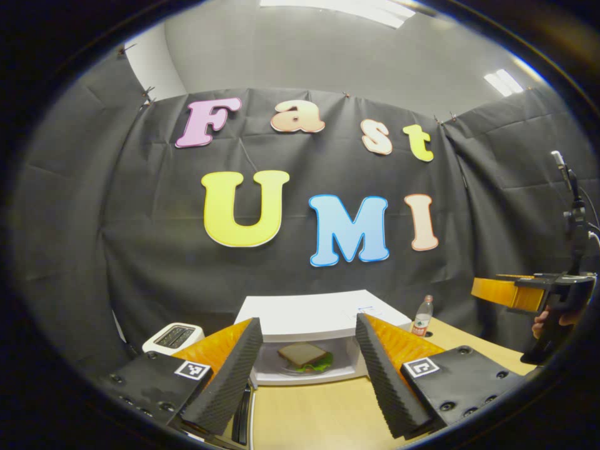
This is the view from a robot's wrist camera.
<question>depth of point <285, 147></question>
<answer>32.2in</answer>
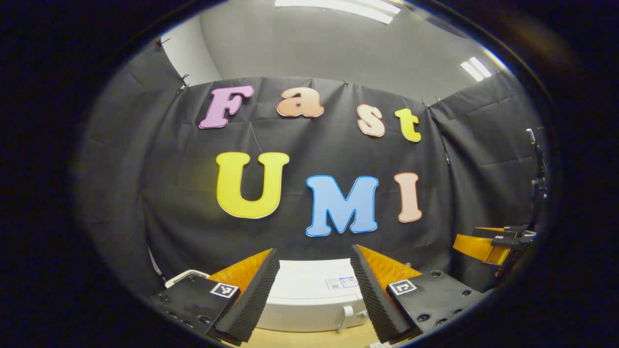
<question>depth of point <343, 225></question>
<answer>26.9in</answer>
